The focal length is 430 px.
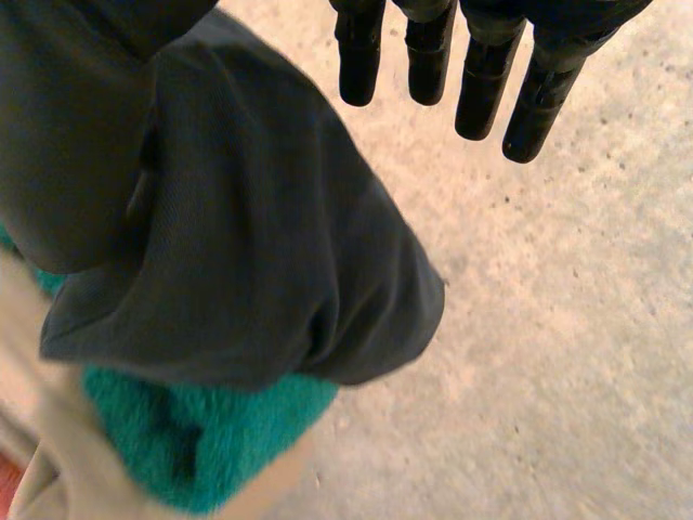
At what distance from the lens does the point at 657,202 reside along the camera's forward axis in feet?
1.88

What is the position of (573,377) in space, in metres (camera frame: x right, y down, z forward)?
(0.316, 0.166, 0.580)

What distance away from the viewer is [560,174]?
589mm

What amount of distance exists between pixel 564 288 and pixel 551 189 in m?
0.14

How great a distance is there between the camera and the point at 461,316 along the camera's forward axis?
1.969ft

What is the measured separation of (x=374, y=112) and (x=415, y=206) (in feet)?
0.49

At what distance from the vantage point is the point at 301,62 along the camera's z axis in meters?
0.63

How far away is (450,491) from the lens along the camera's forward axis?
596mm

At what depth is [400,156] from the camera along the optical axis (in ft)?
2.02

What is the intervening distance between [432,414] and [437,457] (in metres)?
0.06

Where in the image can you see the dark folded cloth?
(250, 261)

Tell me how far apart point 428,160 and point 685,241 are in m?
0.36

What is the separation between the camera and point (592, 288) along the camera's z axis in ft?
1.90

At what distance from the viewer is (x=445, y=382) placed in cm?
60.1

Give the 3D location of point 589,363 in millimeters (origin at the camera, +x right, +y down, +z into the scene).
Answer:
(337, 146, 578)
